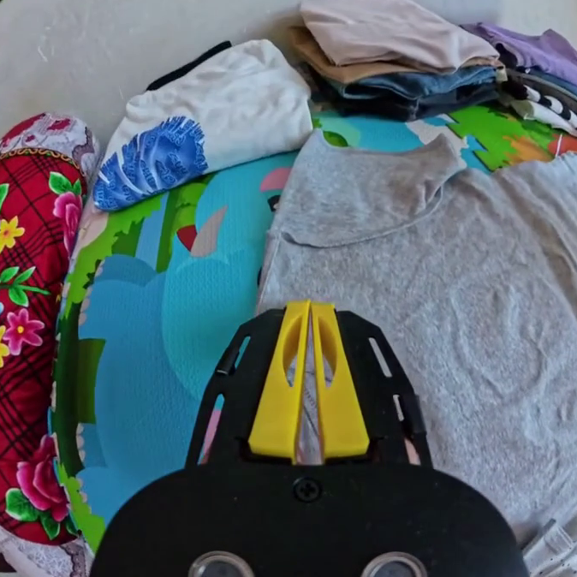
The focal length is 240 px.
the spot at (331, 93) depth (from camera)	33.8 centimetres.
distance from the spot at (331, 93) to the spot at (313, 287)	35.7 centimetres.
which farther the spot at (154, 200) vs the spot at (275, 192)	The spot at (154, 200).
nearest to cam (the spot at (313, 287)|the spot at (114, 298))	The spot at (313, 287).
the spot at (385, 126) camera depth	32.4 centimetres.
